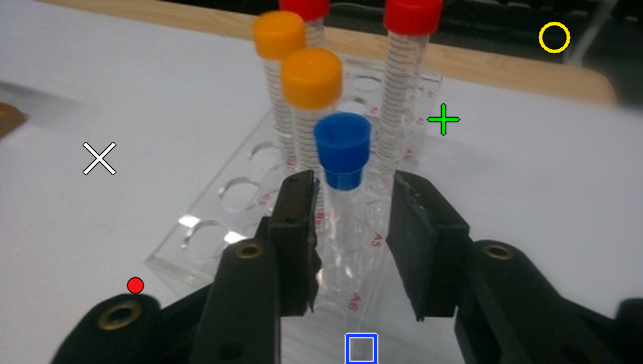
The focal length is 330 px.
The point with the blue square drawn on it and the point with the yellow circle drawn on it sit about 190.8 centimeters from each other.
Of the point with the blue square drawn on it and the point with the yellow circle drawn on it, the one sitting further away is the point with the yellow circle drawn on it.
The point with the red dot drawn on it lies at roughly 18.8 centimeters from the camera.
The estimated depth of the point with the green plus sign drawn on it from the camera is 27.1 centimeters.
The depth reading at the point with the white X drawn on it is 25.6 centimeters.
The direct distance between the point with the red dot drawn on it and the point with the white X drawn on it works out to 12.4 centimeters.
